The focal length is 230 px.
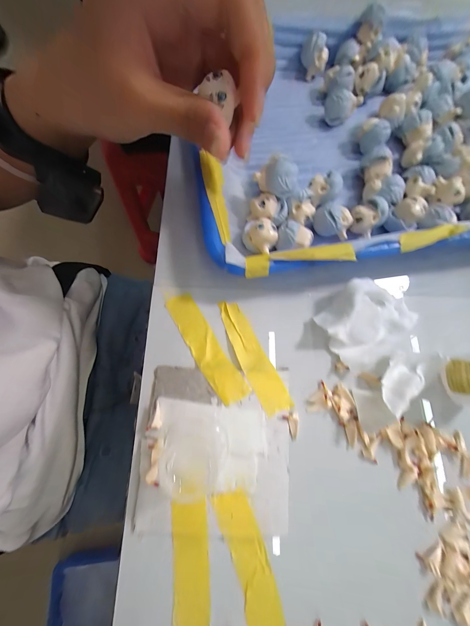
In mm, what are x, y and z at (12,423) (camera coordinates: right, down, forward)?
(-184, 91, 187)

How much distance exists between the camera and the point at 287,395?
15.2 cm

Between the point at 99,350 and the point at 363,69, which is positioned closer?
the point at 363,69

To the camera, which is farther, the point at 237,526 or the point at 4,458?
the point at 4,458

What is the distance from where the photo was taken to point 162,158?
0.51 metres

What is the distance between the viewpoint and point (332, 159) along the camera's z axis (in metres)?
0.20

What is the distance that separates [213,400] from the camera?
0.485 feet

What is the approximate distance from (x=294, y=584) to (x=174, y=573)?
0.224ft

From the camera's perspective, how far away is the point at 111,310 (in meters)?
0.32

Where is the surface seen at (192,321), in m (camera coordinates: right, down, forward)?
(-0.031, 0.006, 0.165)

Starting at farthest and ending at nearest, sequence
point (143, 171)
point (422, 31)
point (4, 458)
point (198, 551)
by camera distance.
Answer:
point (143, 171), point (422, 31), point (4, 458), point (198, 551)

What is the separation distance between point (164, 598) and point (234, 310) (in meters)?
0.17

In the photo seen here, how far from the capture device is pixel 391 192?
0.568 feet

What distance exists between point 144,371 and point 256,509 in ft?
0.36

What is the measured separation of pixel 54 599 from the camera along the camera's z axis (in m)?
0.65

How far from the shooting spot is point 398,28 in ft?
0.72

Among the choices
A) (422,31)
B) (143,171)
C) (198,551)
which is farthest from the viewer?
(143,171)

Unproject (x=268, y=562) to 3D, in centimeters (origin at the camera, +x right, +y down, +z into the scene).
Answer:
(1.9, 14.3, 13.0)

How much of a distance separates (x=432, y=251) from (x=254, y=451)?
0.20m

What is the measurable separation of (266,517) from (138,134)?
244 mm

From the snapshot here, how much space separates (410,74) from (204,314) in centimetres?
29.7

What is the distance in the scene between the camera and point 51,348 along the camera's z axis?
0.22 metres
